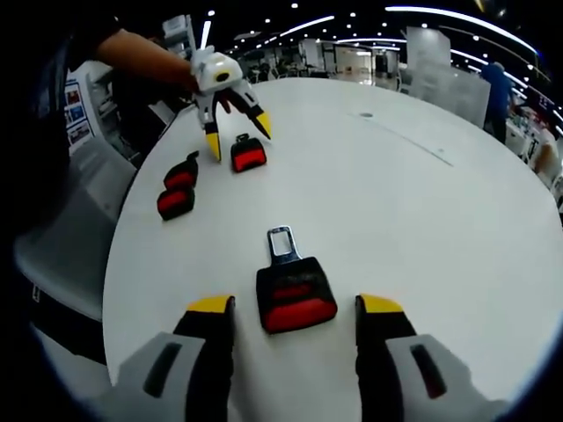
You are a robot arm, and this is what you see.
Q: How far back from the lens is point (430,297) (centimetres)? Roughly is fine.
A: 11
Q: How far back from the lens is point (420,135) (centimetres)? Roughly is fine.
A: 30
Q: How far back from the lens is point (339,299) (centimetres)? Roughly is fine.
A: 13
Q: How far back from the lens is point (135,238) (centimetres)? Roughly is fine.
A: 20
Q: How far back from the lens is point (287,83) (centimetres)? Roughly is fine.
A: 106
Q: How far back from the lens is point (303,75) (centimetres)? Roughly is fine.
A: 451
